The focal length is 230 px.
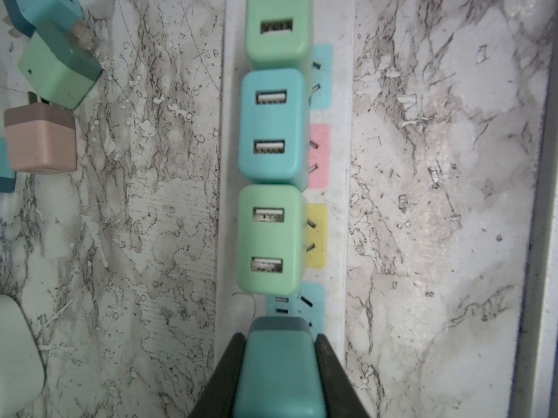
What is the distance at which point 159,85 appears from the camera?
188mm

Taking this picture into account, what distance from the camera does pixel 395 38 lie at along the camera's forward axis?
0.155 metres

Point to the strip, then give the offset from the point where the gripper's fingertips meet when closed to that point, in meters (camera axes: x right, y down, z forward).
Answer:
[338,181], offset (0.034, -0.067, 0.038)

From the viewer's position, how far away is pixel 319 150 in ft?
0.437

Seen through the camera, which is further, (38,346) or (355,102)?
(38,346)

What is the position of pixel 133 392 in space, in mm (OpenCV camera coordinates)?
(-120, 142, 189)

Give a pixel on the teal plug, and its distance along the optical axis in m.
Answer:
[279,369], 0.070 m

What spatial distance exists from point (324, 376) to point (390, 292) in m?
0.100

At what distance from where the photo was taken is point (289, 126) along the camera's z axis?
89mm

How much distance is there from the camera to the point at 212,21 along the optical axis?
0.591 ft

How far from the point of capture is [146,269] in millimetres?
188

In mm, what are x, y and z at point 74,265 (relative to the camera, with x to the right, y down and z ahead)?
(-179, 47, 202)

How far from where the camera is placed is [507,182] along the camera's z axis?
141 mm

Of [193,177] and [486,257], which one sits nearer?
[486,257]

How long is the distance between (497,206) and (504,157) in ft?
0.091

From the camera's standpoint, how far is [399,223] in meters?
0.152

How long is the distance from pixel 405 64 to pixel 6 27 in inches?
13.72

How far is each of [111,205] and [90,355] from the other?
0.403 ft
